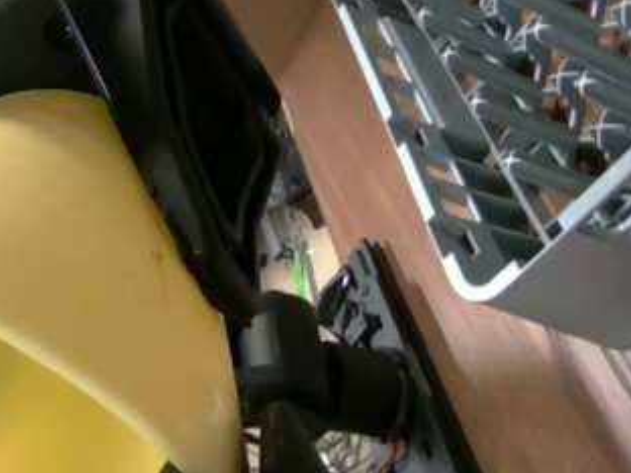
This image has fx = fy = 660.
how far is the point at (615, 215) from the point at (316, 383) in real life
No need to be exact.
That's roughly 20 centimetres.

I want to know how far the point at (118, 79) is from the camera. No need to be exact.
11 centimetres.

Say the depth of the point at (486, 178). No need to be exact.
Looks like 45 centimetres.

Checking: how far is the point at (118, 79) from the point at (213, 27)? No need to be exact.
That's roughly 3 centimetres.

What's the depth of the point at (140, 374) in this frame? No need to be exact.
Estimated at 7 centimetres.

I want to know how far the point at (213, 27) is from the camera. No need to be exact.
Depth: 13 centimetres.

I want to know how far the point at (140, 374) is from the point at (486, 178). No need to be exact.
approx 41 centimetres

